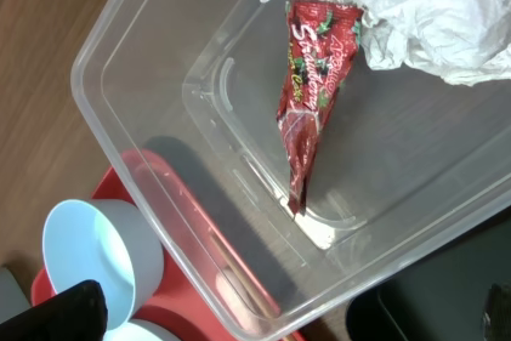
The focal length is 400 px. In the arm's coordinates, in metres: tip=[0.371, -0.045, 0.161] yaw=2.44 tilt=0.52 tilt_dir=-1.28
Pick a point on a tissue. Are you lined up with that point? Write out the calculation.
Tissue: pixel (484, 6)
Spot straight below the gripper: (411, 176)
Gap right in the image ≈ 0.036 m
Gap up in the image ≈ 0.083 m
Image right, in the arm's axes = (cos(yaw), sin(yaw)) = (cos(2.44), sin(2.44)) = (-0.764, 0.645)
Image up, in the arm's axes = (-sin(yaw), cos(yaw)) = (-0.645, -0.764)
Move = gap right * image right + gap up * image up = 0.036 * (-0.764, 0.645) + 0.083 * (-0.645, -0.764) = (-0.081, -0.040) m
New position = tip + move = (0.371, -0.045) + (-0.081, -0.040) = (0.290, -0.085) m
Distance to move = sqrt((-0.081)^2 + (-0.040)^2) = 0.090 m
Lined up (within 0.02 m)? 0.090 >= 0.02, so no
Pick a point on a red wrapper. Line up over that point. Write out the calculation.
Red wrapper: pixel (323, 23)
Spot straight below the gripper: (411, 176)
Gap right in the image ≈ -0.049 m
Gap up in the image ≈ 0.091 m
Image right, in the arm's axes = (cos(yaw), sin(yaw)) = (cos(2.44), sin(2.44)) = (-0.764, 0.645)
Image up, in the arm's axes = (-sin(yaw), cos(yaw)) = (-0.645, -0.764)
Move = gap right * image right + gap up * image up = -0.049 * (-0.764, 0.645) + 0.091 * (-0.645, -0.764) = (-0.021, -0.101) m
New position = tip + move = (0.371, -0.045) + (-0.021, -0.101) = (0.350, -0.146) m
Distance to move = sqrt((-0.021)^2 + (-0.101)^2) = 0.103 m
Lined up already (within 0.02 m)? 0.103 >= 0.02, so no
